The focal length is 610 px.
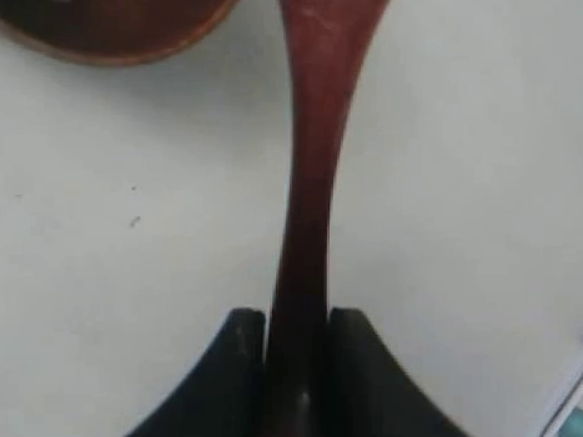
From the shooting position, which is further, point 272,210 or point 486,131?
point 486,131

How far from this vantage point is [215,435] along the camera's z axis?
7.6 cm

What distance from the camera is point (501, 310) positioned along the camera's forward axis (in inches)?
16.87

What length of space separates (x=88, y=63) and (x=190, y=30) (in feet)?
0.08

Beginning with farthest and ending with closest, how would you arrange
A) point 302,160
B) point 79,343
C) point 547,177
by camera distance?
1. point 547,177
2. point 79,343
3. point 302,160

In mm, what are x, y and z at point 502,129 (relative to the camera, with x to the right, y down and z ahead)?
(118, -50, 341)

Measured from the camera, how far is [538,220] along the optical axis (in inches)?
15.98

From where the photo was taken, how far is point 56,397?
0.24 meters

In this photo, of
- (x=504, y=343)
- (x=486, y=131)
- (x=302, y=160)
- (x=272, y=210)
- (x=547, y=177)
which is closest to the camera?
(x=302, y=160)

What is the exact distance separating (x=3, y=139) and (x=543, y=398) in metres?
0.50

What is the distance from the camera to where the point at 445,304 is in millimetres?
382

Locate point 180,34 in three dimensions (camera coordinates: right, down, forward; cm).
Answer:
(-2.4, -3.9, 13.0)

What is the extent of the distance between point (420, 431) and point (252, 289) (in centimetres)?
20.6

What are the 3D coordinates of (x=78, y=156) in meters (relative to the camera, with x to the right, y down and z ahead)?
(-0.072, -0.021, 0.209)

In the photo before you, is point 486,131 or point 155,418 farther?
point 486,131

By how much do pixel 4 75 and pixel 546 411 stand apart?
20.78 inches

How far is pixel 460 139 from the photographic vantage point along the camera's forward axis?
322 millimetres

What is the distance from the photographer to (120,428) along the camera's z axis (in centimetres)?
27.1

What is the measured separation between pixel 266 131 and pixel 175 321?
3.50 inches

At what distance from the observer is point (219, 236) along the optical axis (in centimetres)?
25.7

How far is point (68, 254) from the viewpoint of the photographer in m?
0.22

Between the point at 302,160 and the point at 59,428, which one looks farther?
the point at 59,428
